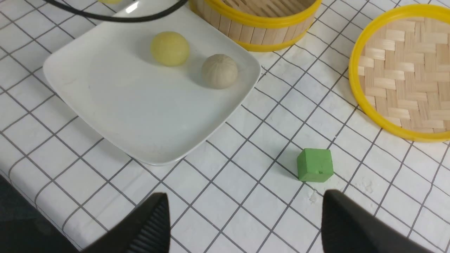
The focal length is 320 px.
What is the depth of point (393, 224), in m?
0.408
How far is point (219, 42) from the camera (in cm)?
49.6
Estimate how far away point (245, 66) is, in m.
0.480
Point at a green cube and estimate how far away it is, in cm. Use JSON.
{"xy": [314, 162], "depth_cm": 39.3}
